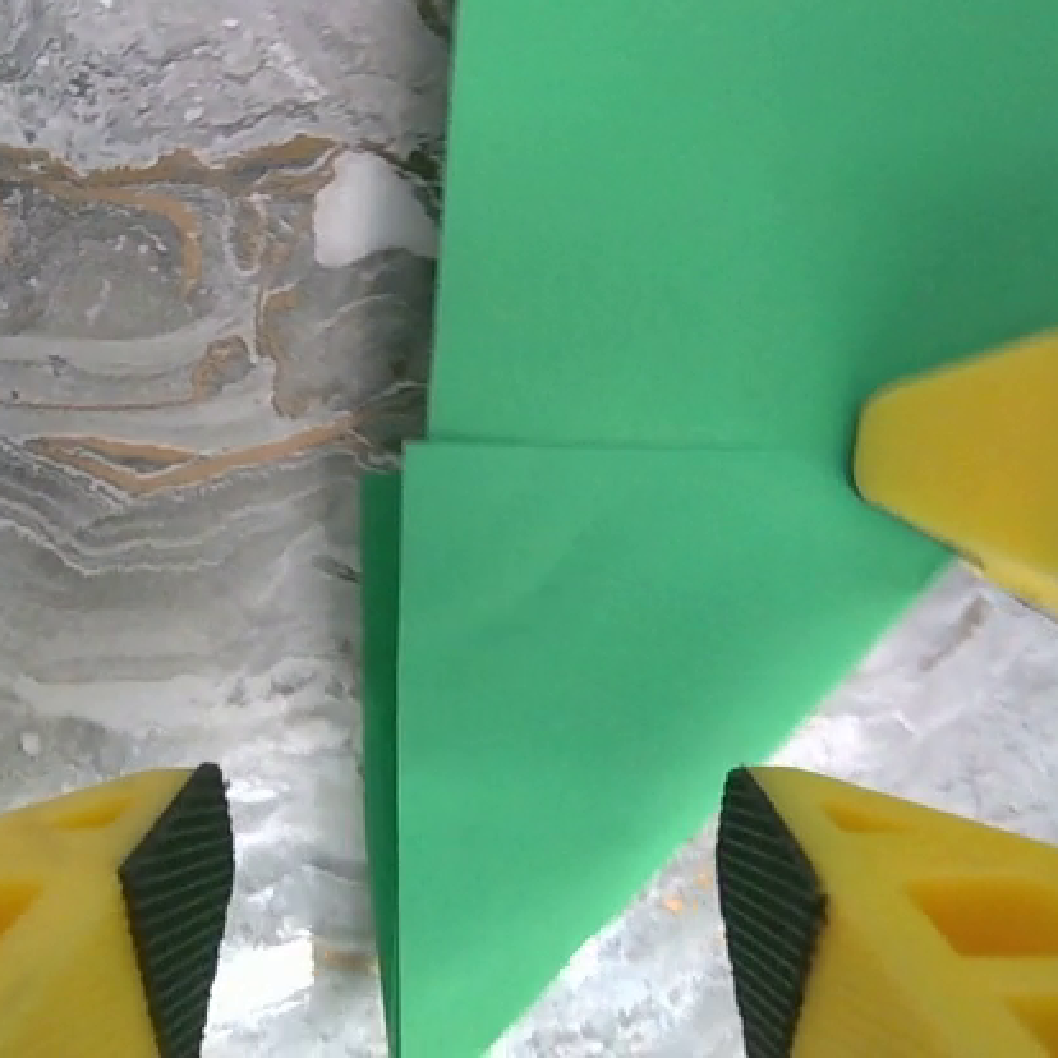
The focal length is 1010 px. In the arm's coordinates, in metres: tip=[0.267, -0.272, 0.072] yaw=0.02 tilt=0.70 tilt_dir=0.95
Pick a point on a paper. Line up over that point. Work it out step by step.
Paper: at (762, 162)
Where the gripper would land: (289, 723)
Offset right in the image ~ 0.067 m
Offset up in the image ~ 0.086 m
Image right, in the arm's axes = (cos(yaw), sin(yaw)) = (cos(0.02), sin(0.02)) = (1.000, 0.020)
Image up, in the arm's axes = (-sin(yaw), cos(yaw)) = (-0.020, 1.000)
Move = offset right * image right + offset up * image up = 0.067 * (1.000, 0.020) + 0.086 * (-0.020, 1.000) = (0.065, 0.087) m
Target = tip + move = (0.267, -0.272) + (0.065, 0.087) = (0.332, -0.185) m
Length of the move = sqrt(0.065**2 + 0.087**2) = 0.109 m
Lined up already (within 0.02 m)? 0.109 >= 0.02, so no
